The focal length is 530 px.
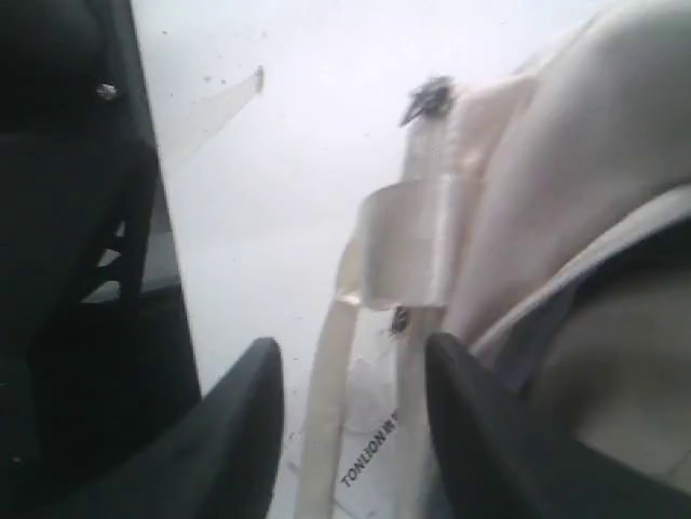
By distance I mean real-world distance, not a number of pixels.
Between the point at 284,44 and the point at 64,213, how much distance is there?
0.543ft

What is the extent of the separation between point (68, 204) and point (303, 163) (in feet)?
0.47

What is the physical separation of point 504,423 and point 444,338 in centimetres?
3.4

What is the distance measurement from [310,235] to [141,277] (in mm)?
104

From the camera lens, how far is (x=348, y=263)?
0.970 ft

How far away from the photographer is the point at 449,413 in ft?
0.33

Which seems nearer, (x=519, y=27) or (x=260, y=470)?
(x=260, y=470)

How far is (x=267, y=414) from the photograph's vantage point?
0.10m

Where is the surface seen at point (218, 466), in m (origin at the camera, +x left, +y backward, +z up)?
(0.017, -0.072, -0.031)

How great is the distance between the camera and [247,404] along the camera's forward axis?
90mm

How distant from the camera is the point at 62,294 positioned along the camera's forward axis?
0.32 m

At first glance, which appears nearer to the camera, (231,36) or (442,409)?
(442,409)

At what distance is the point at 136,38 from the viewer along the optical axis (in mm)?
326

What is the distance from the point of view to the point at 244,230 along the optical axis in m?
0.31

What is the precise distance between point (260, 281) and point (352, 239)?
0.06m

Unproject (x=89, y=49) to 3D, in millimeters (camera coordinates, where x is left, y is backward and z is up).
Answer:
(148, -313, 109)

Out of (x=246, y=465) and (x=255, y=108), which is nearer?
(x=246, y=465)

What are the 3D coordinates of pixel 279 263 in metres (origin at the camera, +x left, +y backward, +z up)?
(0.037, -0.304, -0.015)

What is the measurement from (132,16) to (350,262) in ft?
0.66

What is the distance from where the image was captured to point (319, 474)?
0.940 feet

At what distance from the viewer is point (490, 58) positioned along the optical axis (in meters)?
0.30
